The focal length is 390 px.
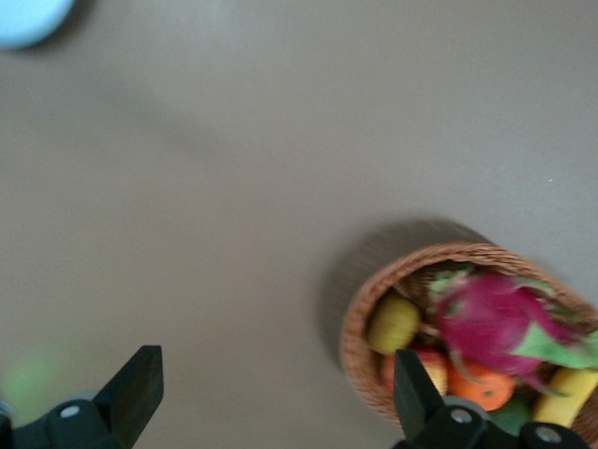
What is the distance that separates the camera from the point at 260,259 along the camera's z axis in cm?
49.1

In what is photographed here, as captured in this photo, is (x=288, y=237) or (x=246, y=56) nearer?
(x=246, y=56)

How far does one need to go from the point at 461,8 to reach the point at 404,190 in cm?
19.8

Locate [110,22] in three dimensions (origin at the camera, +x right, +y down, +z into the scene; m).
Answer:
(-0.207, -0.220, 0.428)

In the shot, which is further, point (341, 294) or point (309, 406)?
point (309, 406)

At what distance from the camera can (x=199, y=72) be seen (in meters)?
0.437

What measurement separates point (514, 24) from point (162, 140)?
403 mm

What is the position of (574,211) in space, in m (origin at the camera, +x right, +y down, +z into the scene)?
(0.320, -0.015, 0.449)

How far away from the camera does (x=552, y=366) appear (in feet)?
1.470

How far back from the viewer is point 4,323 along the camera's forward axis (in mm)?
540

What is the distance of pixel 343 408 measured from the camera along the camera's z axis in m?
0.541

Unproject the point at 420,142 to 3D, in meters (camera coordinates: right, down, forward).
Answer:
(0.138, -0.092, 0.441)

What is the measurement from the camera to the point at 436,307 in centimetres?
42.0

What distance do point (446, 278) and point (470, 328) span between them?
0.055 metres

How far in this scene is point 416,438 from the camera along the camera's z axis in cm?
9.1

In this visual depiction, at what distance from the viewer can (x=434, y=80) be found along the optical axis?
0.423 m

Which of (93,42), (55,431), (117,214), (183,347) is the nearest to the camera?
(55,431)

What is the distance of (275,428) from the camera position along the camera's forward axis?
1.825 ft

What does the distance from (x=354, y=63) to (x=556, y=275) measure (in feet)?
1.147

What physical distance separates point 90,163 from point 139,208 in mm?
78

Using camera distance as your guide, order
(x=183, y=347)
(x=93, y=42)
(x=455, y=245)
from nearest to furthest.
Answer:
(x=455, y=245), (x=93, y=42), (x=183, y=347)

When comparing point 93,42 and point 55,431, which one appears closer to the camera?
point 55,431

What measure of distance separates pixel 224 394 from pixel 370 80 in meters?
0.449
